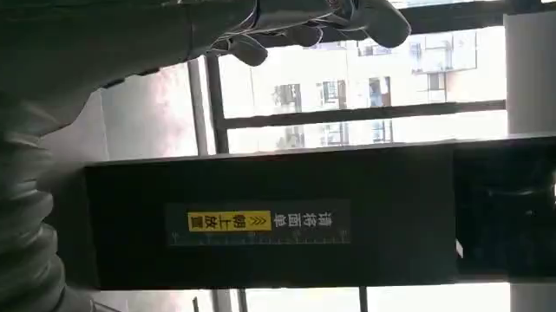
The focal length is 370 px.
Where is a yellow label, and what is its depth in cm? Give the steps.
Pixel: (206, 222)
Edges: (188, 222), (271, 220)
Span in pixels = sqrt((271 - 188)**2 + (222 - 220)**2) = 83 px
True span ~ 9.0 cm
Distance from the camera = focal length * true span / span in pixels = 370 * 9.0 / 83 = 40.1 cm
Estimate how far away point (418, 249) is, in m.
0.370
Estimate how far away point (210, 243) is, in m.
0.398
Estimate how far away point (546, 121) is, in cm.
188.2
